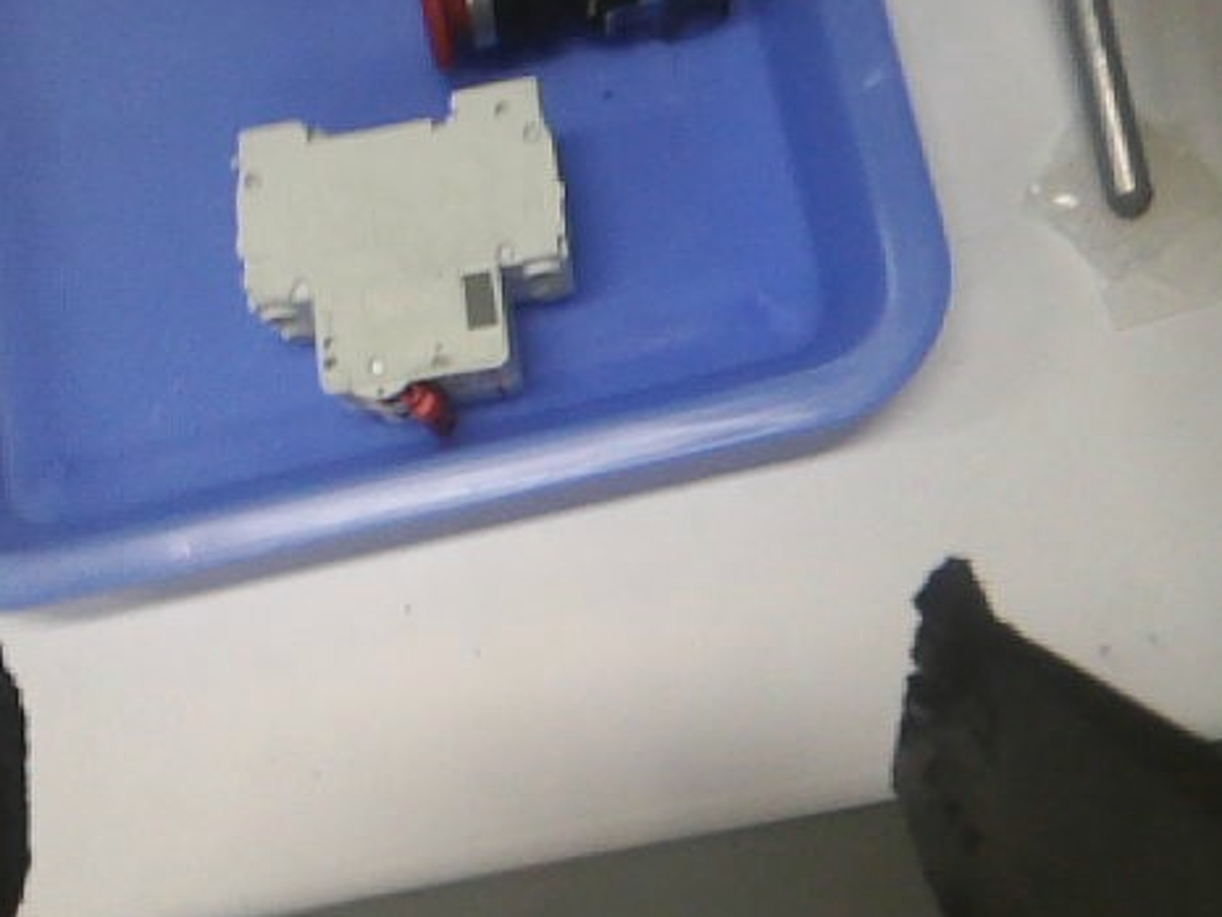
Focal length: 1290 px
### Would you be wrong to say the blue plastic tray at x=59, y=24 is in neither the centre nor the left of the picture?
Yes

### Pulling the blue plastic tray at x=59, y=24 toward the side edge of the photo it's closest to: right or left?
Left

